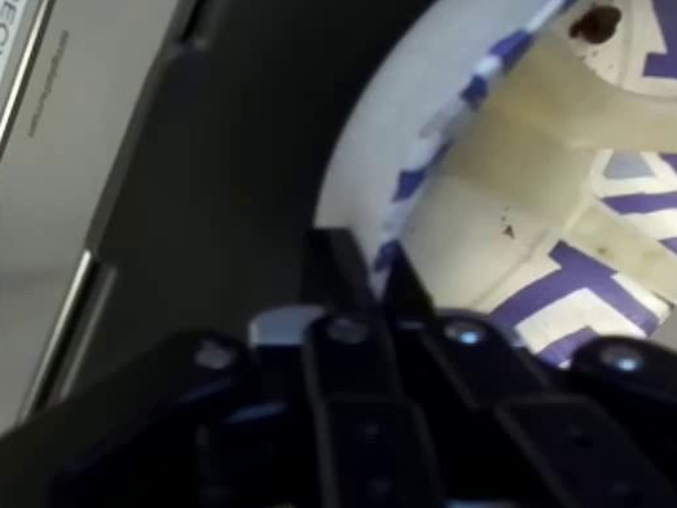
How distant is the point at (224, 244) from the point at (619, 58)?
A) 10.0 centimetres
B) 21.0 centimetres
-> A)
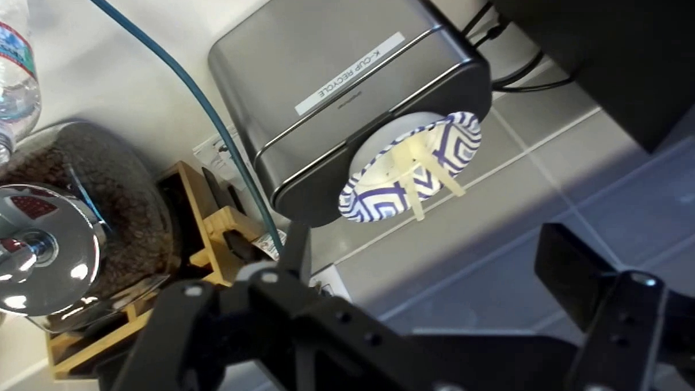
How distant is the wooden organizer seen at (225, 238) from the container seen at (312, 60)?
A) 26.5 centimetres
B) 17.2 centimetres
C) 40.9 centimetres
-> A)
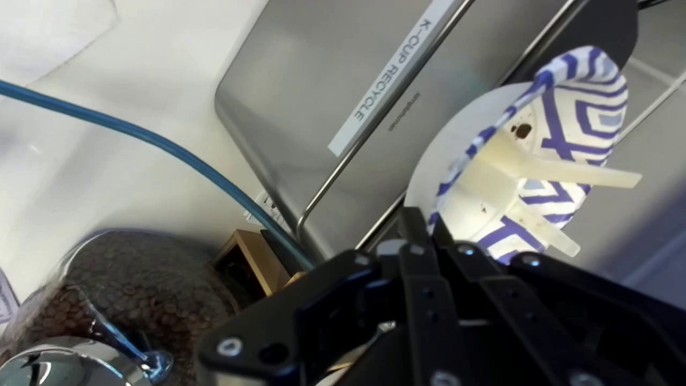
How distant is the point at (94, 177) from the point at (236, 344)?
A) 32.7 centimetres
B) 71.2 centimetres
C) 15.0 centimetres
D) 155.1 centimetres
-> A)
